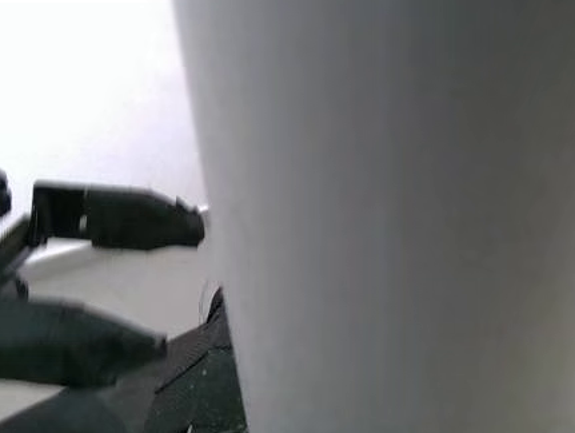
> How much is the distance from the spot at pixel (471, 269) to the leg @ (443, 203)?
7mm
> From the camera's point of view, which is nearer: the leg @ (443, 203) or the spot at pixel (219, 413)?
the leg @ (443, 203)
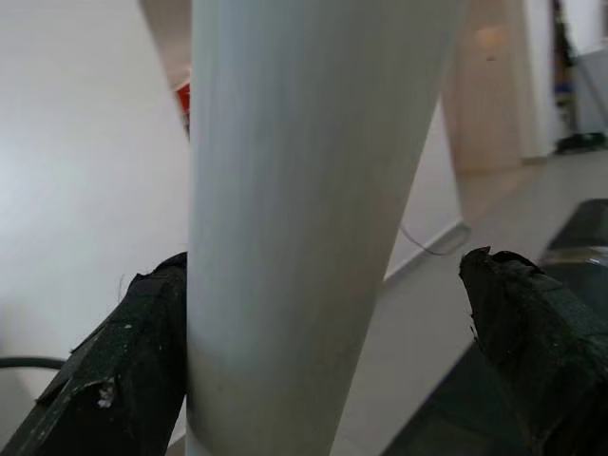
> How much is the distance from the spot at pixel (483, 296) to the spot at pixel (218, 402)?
61mm
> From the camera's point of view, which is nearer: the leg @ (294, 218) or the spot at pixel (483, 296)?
the leg @ (294, 218)
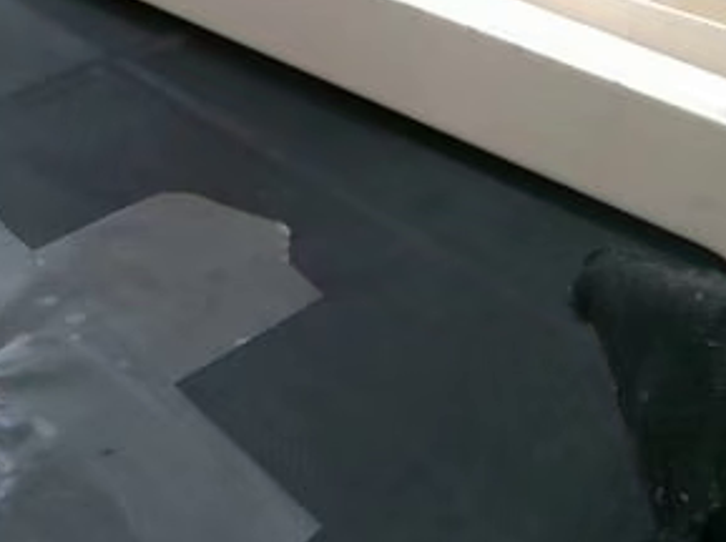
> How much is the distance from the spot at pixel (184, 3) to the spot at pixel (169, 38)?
14mm
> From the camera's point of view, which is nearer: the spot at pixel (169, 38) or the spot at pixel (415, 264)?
the spot at pixel (415, 264)
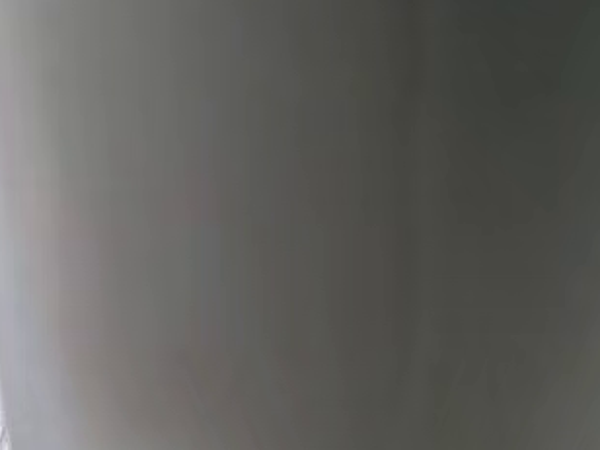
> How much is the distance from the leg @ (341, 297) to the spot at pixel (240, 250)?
7mm
